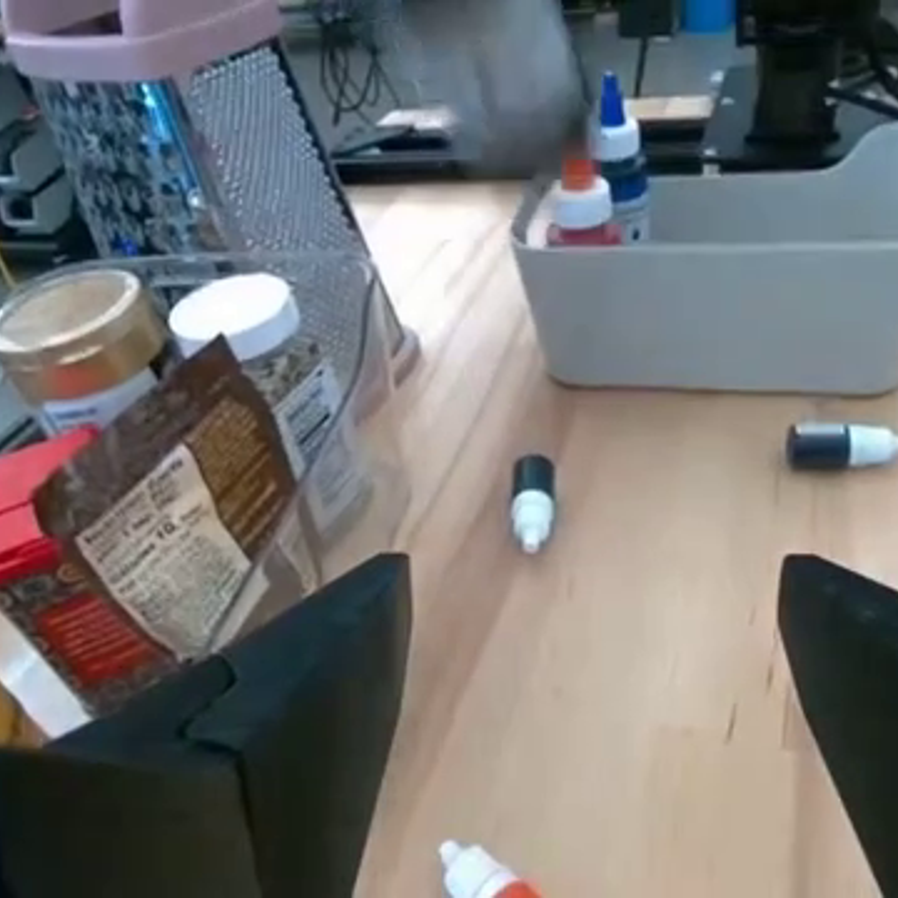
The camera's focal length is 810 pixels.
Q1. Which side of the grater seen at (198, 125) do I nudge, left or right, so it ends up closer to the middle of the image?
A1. left

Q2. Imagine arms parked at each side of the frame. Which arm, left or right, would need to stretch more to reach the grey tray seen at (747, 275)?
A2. left

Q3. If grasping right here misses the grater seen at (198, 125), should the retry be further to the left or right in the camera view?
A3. left

